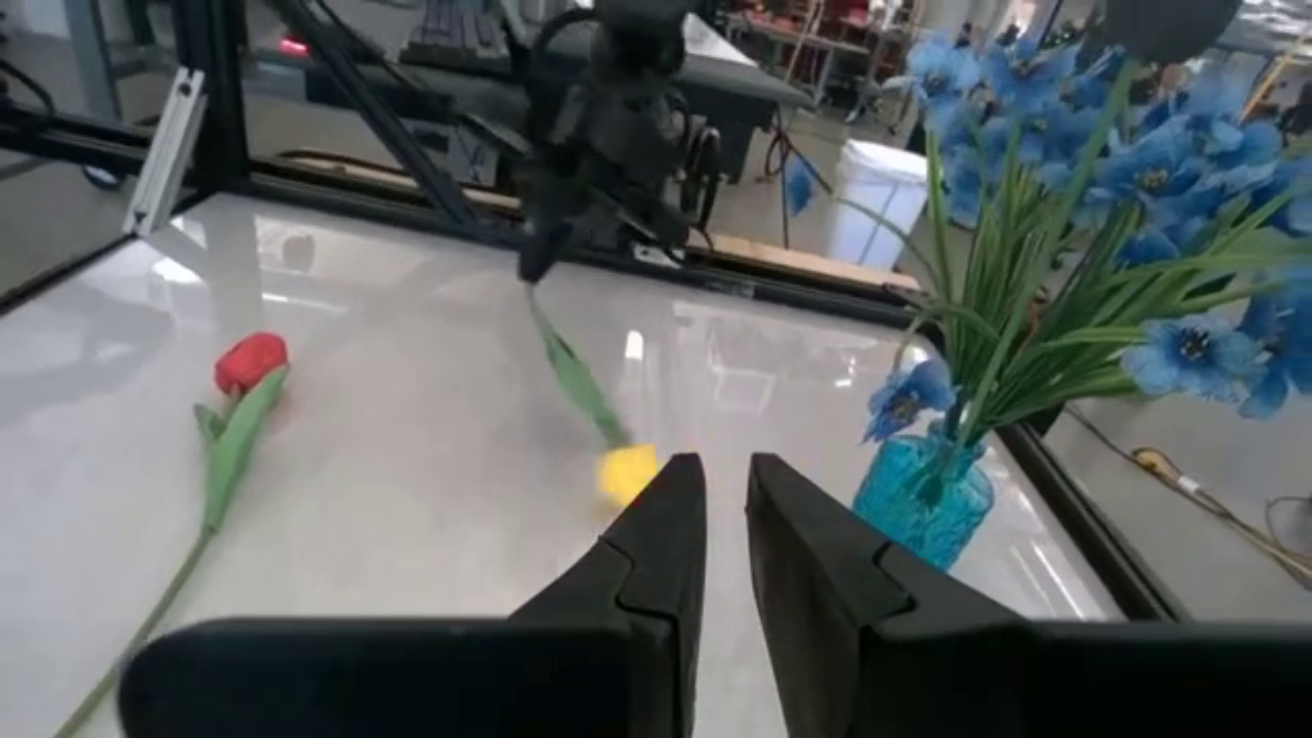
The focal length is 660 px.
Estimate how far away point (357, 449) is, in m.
0.39
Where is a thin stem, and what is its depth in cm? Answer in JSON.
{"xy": [185, 572], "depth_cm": 29.7}
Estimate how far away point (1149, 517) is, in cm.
216.2
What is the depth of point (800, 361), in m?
0.61
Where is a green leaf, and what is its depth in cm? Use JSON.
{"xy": [230, 452], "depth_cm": 34.4}
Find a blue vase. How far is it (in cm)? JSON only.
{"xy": [923, 501], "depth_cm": 34.1}
